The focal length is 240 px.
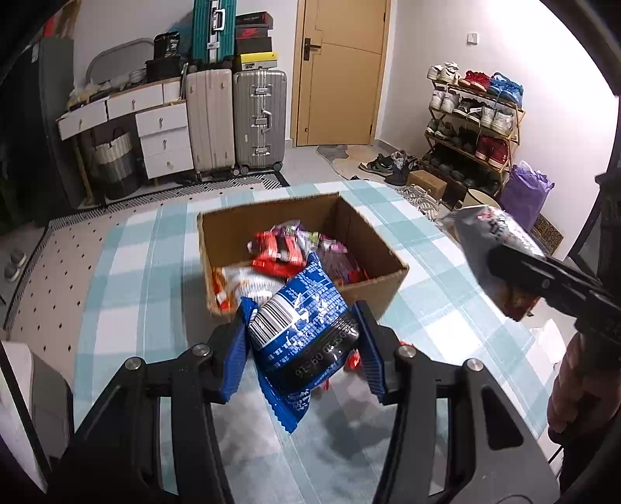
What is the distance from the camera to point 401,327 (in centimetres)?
32.9

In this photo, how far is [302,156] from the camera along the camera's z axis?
2266 mm

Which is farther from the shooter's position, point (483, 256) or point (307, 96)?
point (307, 96)

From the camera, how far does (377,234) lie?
0.319 metres

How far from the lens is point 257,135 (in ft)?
5.652

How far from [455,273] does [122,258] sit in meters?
0.709

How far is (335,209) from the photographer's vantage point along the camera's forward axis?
40.9cm

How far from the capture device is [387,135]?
261.5cm

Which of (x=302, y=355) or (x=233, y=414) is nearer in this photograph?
(x=302, y=355)

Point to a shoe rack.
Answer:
[477, 128]

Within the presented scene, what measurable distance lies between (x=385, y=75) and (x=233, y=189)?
2.230 metres

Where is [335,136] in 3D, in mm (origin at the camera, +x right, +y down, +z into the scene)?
(355, -1243, 2571)

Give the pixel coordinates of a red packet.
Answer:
[353,363]

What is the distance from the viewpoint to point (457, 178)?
1551 mm

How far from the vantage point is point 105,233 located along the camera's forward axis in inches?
48.72

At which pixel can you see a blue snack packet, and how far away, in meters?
(306,338), 0.095 meters

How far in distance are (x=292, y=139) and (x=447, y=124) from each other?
159.7 cm

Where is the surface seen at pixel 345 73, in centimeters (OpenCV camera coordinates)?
(42.9, -182.9, 206.9)

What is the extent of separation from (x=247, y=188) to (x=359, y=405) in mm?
1685

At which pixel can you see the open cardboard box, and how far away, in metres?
(389, 279), 0.261 metres

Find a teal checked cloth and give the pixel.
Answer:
(127,271)

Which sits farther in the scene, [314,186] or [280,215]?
[314,186]
